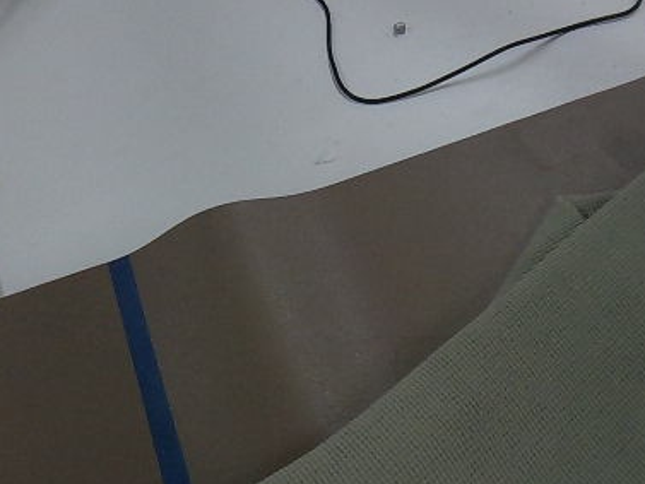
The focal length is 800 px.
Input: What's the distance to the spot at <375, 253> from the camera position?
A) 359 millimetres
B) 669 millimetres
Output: A) 359 millimetres
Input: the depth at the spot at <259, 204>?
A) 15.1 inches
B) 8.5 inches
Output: A) 15.1 inches
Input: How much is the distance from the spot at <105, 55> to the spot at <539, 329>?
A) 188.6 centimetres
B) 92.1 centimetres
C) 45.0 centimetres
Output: C) 45.0 centimetres
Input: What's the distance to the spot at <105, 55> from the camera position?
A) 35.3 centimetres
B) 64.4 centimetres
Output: B) 64.4 centimetres
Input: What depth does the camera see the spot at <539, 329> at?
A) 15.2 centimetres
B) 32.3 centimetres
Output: B) 32.3 centimetres
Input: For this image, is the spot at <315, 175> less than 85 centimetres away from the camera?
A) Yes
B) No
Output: A) Yes
